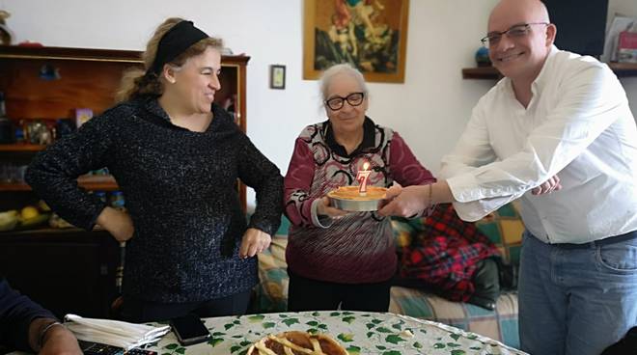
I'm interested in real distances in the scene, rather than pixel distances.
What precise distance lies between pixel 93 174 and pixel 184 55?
184 centimetres

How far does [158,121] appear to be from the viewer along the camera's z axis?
1420 millimetres

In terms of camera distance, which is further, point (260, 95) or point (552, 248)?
point (260, 95)

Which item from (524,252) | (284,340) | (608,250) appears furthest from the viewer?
(524,252)

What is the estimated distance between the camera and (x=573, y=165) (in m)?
1.30

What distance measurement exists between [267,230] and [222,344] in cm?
41

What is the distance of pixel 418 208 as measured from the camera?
1357 millimetres

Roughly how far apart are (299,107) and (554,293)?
2276 millimetres

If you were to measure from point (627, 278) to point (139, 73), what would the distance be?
5.28 feet

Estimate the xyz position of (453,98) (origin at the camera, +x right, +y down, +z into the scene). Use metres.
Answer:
(1.04, -0.61, 3.62)

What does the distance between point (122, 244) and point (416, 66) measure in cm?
240

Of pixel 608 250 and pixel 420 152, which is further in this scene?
pixel 420 152

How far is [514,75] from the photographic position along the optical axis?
4.68ft

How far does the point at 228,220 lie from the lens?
1441mm

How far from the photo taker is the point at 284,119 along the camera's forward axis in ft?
11.0

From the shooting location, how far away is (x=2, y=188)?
8.94 ft

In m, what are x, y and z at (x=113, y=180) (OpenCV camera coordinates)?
(-1.25, 0.02, 2.85)

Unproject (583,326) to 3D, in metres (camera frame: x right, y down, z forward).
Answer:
(0.77, 0.44, 1.36)

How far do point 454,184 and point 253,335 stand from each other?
2.18 ft

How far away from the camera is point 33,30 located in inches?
111

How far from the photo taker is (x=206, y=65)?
1.45m

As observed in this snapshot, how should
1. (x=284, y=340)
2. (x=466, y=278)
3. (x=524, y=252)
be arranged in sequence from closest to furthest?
1. (x=284, y=340)
2. (x=524, y=252)
3. (x=466, y=278)
